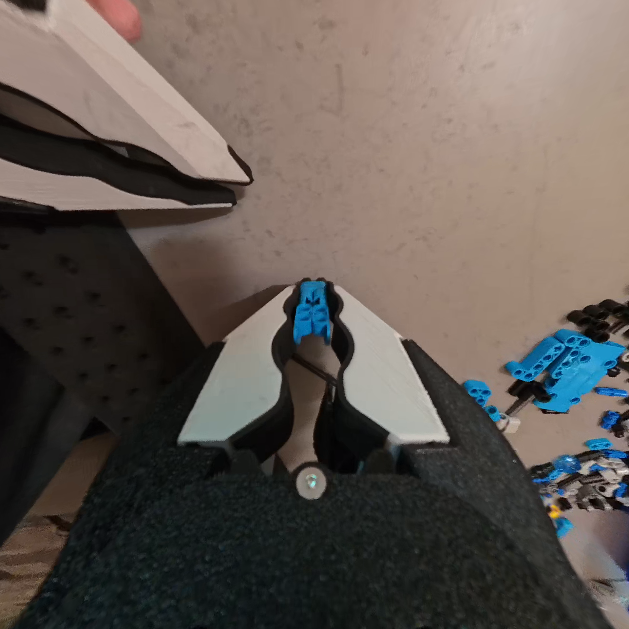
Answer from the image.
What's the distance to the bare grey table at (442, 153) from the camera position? 122 mm
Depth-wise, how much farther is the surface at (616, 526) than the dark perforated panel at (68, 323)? 109 mm
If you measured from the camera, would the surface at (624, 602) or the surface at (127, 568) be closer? The surface at (127, 568)
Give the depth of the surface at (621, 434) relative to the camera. 195 mm
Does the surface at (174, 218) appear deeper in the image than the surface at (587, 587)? No
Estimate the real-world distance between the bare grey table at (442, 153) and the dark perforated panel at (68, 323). 219 mm
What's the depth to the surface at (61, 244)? 131 mm
